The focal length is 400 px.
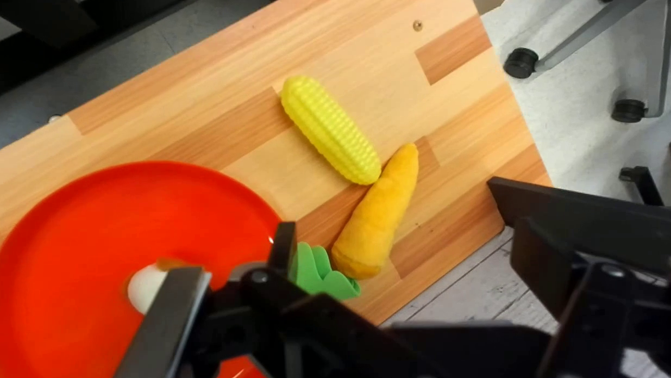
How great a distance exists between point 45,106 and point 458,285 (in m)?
0.884

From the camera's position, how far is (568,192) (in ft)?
0.822

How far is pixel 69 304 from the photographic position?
0.866 ft

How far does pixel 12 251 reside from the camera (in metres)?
0.248

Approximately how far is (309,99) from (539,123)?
952mm

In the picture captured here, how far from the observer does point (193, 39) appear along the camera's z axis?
0.883 m

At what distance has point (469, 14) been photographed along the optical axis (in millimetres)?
310

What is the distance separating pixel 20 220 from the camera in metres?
0.242

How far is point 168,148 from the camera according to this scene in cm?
26.5

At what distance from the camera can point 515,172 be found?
13.02 inches

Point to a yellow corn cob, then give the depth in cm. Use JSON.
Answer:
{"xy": [332, 130], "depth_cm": 25.9}

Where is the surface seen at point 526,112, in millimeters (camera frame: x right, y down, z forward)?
(488, -195, 1013)

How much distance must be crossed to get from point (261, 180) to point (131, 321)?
0.426ft

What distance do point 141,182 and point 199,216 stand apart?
0.042 m

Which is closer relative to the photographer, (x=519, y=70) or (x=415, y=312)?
(x=415, y=312)

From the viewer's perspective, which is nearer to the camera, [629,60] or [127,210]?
[127,210]

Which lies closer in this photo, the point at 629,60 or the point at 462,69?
the point at 462,69

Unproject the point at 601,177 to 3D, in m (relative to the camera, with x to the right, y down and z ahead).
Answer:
(0.748, -0.032, 1.116)

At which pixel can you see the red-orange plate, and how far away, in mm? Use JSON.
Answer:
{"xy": [176, 211], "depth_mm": 265}
